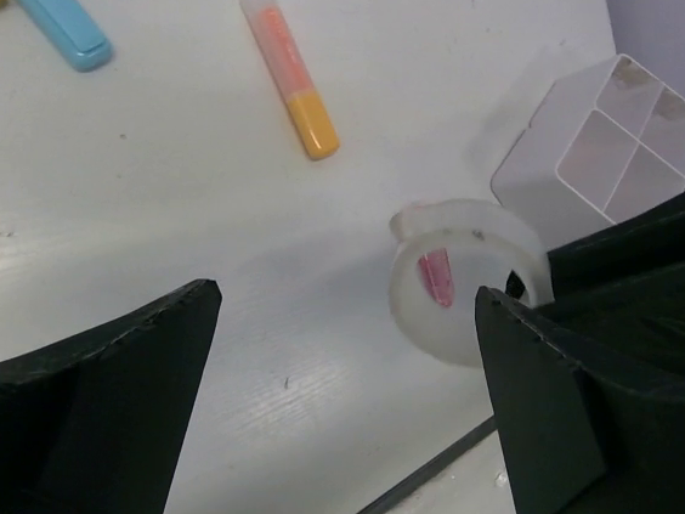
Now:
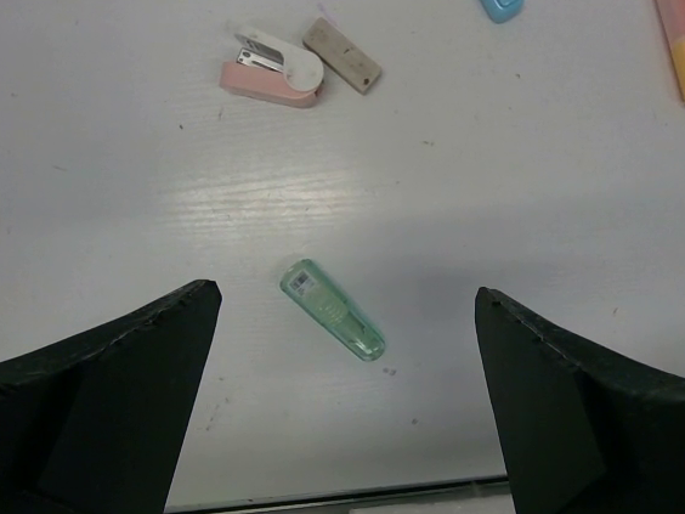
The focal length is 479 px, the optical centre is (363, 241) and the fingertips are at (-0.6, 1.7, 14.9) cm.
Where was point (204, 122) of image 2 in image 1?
out of view
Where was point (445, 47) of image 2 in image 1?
[4, 102]
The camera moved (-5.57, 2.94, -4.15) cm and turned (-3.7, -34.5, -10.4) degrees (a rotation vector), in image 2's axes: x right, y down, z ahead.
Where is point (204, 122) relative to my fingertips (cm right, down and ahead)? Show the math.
Match in image 1: out of view, so can't triangulate
Estimated depth ≈ 32.3 cm
Right of the camera = (x - centre x) * depth / focal length = (204 - 363) * 32.3 / 479 = -10.7 cm
Down from the camera = (y - centre y) * depth / focal length = (122 - 241) * 32.3 / 479 = -8.0 cm
Offset = (right, down, depth) - fingertips = (-10.7, -8.0, 32.3) - (-0.6, 1.7, 14.9) = (-10.1, -9.7, 17.4) cm
Is that point where the fingertips would close? no
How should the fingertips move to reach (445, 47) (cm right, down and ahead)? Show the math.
Match in image 1: (4, 102)
Lens distortion: small
Corrected for the turn = (4, 102) rotated by (3.7, 34.5, 10.4) degrees = (365, 69)
Disparity in x = 365 - 445 = -80 px
Pixels from centre = 365 - 363 = 2 px
Depth = (focal length * move right - pixels from centre * move ahead) / disparity = (479 * (-5.57) - 2 * (-4.15)) / (-80) = (-2668.03 - (-8.3)) / (-80) = -2659.73 / (-80) = 33.2 cm
Right of the camera = (x - centre x) * depth / focal length = (445 - 363) * 33.2 / 479 = 5.7 cm
Down from the camera = (y - centre y) * depth / focal length = (47 - 241) * 33.2 / 479 = -13.4 cm
Offset = (right, down, depth) - fingertips = (5.7, -13.4, 33.2) - (-0.6, 1.7, 14.9) = (6.3, -15.1, 18.3) cm
Is that point where the fingertips would close? no
